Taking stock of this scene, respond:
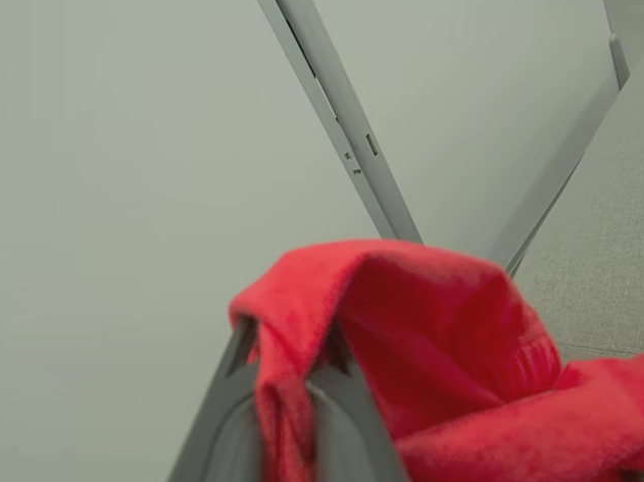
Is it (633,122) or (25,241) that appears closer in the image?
(25,241)

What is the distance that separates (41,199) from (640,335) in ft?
1.86

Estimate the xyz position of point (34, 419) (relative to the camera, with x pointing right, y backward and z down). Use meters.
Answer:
(-0.281, -0.447, 0.175)

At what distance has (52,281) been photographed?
0.46m

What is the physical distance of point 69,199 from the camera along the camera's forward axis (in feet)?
1.56

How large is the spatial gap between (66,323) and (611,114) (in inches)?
32.21

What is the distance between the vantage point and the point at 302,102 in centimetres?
68.7

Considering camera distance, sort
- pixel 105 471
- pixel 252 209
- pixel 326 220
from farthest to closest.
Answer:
pixel 326 220 > pixel 252 209 > pixel 105 471

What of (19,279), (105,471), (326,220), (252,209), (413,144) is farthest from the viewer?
(413,144)

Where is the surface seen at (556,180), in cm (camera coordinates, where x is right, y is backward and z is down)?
(52.1, -115.8, -13.3)

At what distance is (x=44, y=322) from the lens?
17.93 inches

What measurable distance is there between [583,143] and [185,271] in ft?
3.48

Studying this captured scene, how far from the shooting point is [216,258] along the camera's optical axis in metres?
0.59

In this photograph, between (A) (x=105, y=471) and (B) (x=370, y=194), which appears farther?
(B) (x=370, y=194)

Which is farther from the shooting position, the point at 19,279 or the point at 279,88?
the point at 279,88

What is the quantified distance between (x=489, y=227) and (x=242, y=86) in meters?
0.58

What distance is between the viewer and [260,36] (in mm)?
638

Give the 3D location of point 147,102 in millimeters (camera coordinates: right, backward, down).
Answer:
(-189, -532, -152)

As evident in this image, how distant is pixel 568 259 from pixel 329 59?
41.1 cm

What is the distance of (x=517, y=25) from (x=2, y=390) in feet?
3.53

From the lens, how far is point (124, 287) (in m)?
0.51

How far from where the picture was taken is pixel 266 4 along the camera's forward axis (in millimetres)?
644

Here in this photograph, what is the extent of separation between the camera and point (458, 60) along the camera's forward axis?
0.91 m
